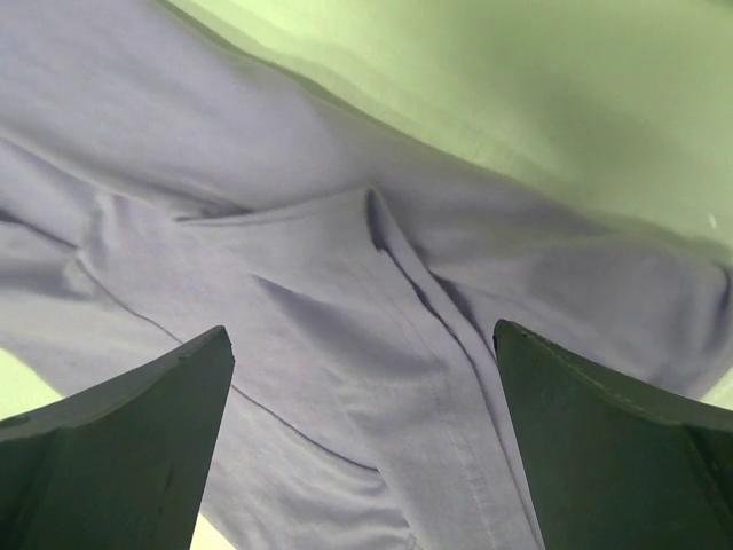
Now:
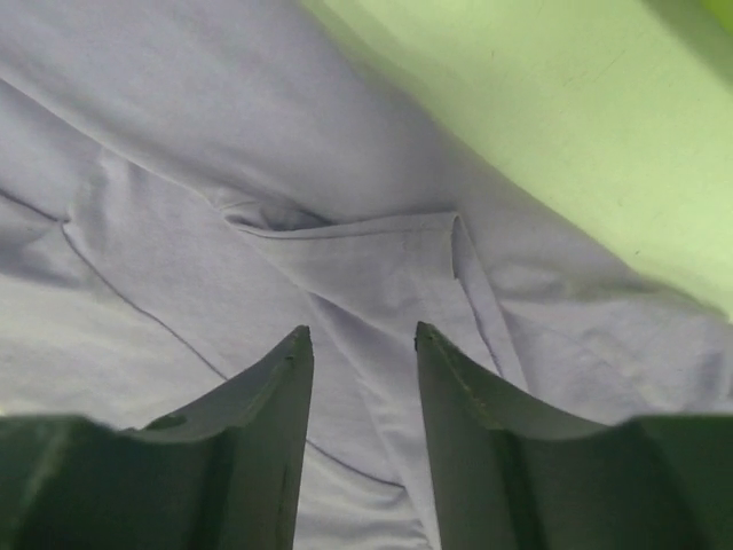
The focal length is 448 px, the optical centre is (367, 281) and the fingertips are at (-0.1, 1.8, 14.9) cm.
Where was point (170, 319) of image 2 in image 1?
[162, 320]
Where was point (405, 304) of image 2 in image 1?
[343, 283]
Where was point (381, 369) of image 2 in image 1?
[335, 348]
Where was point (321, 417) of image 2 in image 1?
[298, 403]
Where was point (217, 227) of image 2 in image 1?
[182, 236]
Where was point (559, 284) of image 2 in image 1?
[481, 245]
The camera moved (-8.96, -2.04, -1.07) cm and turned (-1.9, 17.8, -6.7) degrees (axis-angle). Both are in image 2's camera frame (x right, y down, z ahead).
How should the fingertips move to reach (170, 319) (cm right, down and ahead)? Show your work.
Same point in image 1: (162, 320)
Lens distortion: small
With the camera's turn undone = (162, 320) rotated by (1.9, -17.8, 6.7) degrees = (-44, 273)
Disparity in x = -44 - 170 = -214 px
Pixels from centre = -44 - 367 = -411 px
Depth = (focal length * move right - pixels from centre * move ahead) / disparity = (448 * (-8.96) - (-411) * (-1.07)) / (-214) = (-4014.08 - 439.77) / (-214) = -4453.85 / (-214) = 20.8 cm
Right of the camera = (x - centre x) * depth / focal length = (170 - 367) * 20.8 / 448 = -9.1 cm
Down from the camera = (y - centre y) * depth / focal length = (319 - 281) * 20.8 / 448 = 1.8 cm
From the fingertips = (right, down, depth) - fingertips = (-9.1, 1.8, 20.8) - (-0.1, 1.8, 14.9) = (-9.0, 0.0, 5.9) cm
Between the fingers? no
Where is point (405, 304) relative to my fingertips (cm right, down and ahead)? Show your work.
Same point in image 1: (343, 283)
Lens distortion: small
With the camera's turn undone = (343, 283) rotated by (1.9, -17.8, 6.7) degrees = (197, 256)
Disparity in x = 197 - 405 = -208 px
Pixels from centre = 197 - 367 = -170 px
Depth = (focal length * move right - pixels from centre * move ahead) / disparity = (448 * (-8.96) - (-170) * (-1.07)) / (-208) = (-4014.08 - 181.9) / (-208) = -4195.98 / (-208) = 20.2 cm
Right of the camera = (x - centre x) * depth / focal length = (405 - 367) * 20.2 / 448 = 1.7 cm
Down from the camera = (y - centre y) * depth / focal length = (304 - 281) * 20.2 / 448 = 1.0 cm
From the fingertips = (right, down, depth) - fingertips = (1.7, 1.0, 20.2) - (-0.1, 1.8, 14.9) = (1.8, -0.8, 5.3) cm
Between the fingers? no
